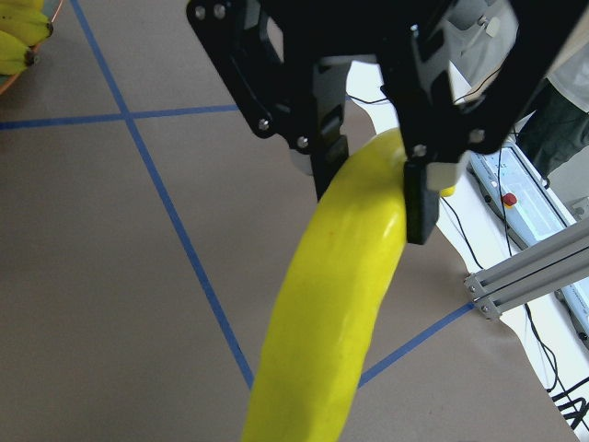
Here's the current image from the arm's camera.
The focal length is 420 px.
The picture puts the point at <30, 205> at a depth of forty-one centimetres.
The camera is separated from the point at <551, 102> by one hundred forty centimetres.
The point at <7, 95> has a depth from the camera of forty-six centimetres.
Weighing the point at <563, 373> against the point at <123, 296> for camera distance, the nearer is the point at <123, 296>.
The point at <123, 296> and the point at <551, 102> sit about one hundred fifty centimetres from each other.
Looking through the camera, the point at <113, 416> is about thirty-five centimetres away.
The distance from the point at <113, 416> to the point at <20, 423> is seven centimetres.
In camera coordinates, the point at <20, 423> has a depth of thirty-two centimetres.
